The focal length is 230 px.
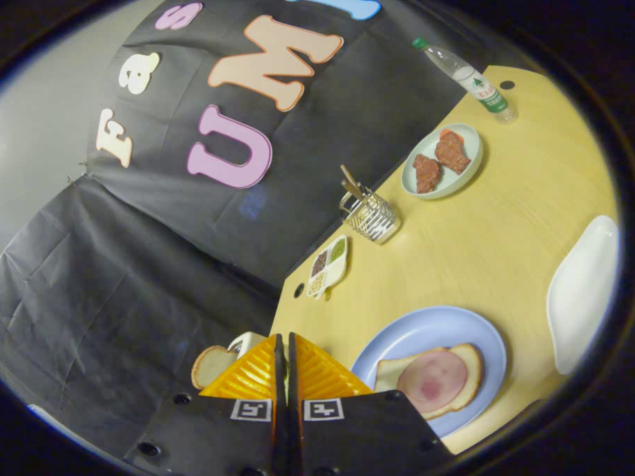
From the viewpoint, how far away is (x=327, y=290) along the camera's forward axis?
54.4 centimetres

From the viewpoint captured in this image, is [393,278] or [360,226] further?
[360,226]

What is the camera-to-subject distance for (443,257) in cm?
30.2

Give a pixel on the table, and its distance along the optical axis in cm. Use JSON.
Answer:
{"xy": [486, 246], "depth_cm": 24.0}

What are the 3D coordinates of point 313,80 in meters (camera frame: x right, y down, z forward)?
(0.010, -0.546, 0.536)

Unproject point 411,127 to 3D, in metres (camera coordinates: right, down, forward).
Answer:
(0.301, -0.391, 0.595)

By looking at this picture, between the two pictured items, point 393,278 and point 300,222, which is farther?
point 300,222

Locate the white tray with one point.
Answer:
(584, 288)

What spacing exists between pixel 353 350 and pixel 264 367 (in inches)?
11.46

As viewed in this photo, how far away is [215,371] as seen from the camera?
230mm

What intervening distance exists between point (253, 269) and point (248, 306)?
20.2 centimetres

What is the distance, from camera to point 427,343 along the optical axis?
0.222 metres

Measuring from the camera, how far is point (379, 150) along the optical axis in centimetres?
66.6

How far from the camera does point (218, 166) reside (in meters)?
0.754

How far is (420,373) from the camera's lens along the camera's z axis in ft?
0.610

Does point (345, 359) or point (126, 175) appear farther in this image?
point (126, 175)

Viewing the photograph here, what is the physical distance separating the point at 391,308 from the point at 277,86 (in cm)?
73.4

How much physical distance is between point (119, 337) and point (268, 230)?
0.762 metres

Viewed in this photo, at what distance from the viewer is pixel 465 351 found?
15.9 centimetres
